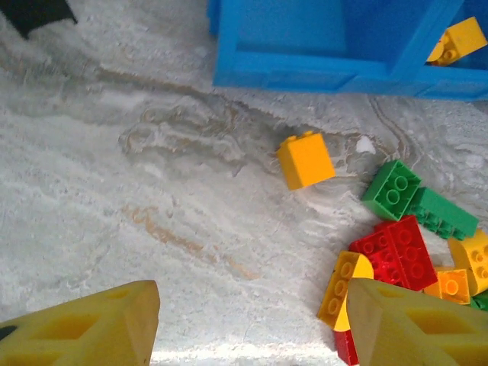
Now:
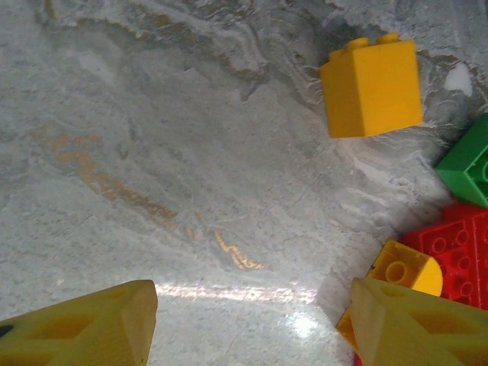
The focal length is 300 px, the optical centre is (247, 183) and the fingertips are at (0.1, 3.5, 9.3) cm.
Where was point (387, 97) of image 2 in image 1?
[311, 165]
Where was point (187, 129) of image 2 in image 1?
[204, 196]
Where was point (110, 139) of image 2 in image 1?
[162, 208]
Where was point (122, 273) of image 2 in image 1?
[173, 287]
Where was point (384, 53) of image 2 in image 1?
[304, 142]
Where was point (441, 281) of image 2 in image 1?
[372, 271]
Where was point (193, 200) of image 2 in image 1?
[211, 237]
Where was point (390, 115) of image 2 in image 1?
[315, 174]
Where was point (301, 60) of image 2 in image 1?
[264, 149]
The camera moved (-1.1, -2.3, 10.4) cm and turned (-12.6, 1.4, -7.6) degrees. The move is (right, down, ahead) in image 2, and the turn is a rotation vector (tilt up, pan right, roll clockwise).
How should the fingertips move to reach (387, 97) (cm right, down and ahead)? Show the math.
Same point in image 1: (311, 165)
Lens distortion: small
Without the rotation = (311, 165) rotated by (12.6, -1.4, 7.6) degrees = (312, 106)
Disparity in x = 312 − 387 = -75 px
Pixels from centre = 312 − 247 = 65 px
Depth = (focal length × move right − pixels from centre × move ahead) ÷ disparity = (300 × (-1.1) − 65 × 10.4) ÷ (-75) = (-330 − 676) ÷ (-75) = -1006 ÷ (-75) = 13.4 cm
Right of the camera = (x − centre x) × depth ÷ focal length = (387 − 247) × 13.4 ÷ 300 = 6.3 cm
Down from the camera = (y − centre y) × depth ÷ focal length = (97 − 183) × 13.4 ÷ 300 = -3.8 cm
Offset = (right, down, depth) − fingertips = (6.3, -3.8, 13.4) − (0.1, 3.5, 9.3) = (6.2, -7.3, 4.1) cm
Between the fingers? no
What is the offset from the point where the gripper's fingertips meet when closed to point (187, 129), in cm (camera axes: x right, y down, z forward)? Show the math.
Same point in image 1: (204, 196)
Lens distortion: small
Without the rotation = (204, 196) rotated by (12.6, -1.4, 7.6) degrees = (199, 123)
Disparity in x = 199 − 187 = 12 px
Pixels from centre = 199 − 247 = -48 px
Depth = (focal length × move right − pixels from centre × move ahead) ÷ disparity = (300 × (-1.1) − (-48) × 10.4) ÷ 12 = (-330 − (-499.2)) ÷ 12 = 169.2 ÷ 12 = 14.1 cm
Right of the camera = (x − centre x) × depth ÷ focal length = (187 − 247) × 14.1 ÷ 300 = -2.8 cm
Down from the camera = (y − centre y) × depth ÷ focal length = (129 − 183) × 14.1 ÷ 300 = -2.5 cm
Offset = (right, down, depth) − fingertips = (-2.8, -2.5, 14.1) − (0.1, 3.5, 9.3) = (-2.9, -6.0, 4.8) cm
Between the fingers? no
